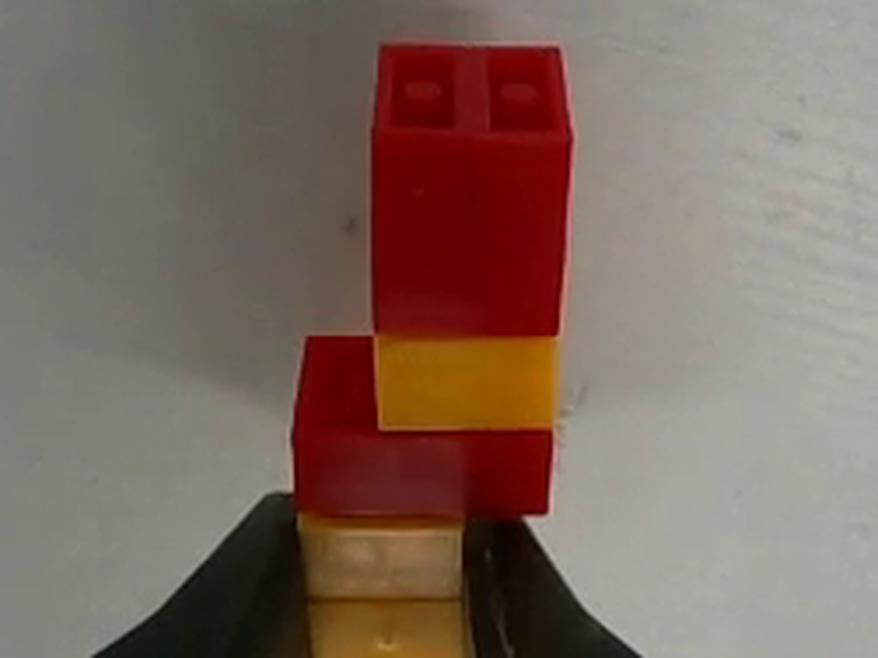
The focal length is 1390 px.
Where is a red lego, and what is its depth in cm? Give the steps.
Pixel: (470, 124)
Edges: (472, 47), (472, 334)
Apparent size = 334 − 47 = 287 px
Real size ≈ 2.5 cm
Distance from the camera = focal length × real size ÷ apparent size = 1390 × 2.5 ÷ 287 = 12.1 cm
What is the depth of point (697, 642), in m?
0.18
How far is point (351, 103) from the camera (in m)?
0.14
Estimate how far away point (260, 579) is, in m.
0.11
